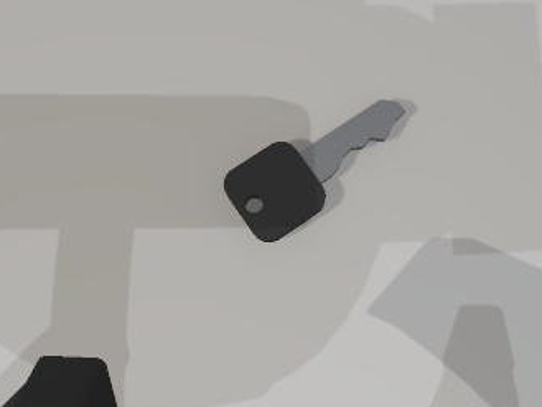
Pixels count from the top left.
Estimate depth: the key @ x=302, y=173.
15.7 centimetres
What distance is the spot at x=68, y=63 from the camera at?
16.8 centimetres
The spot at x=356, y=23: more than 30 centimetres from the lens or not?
no
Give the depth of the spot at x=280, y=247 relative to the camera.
15.7 centimetres
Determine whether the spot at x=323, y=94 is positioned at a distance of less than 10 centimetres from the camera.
no
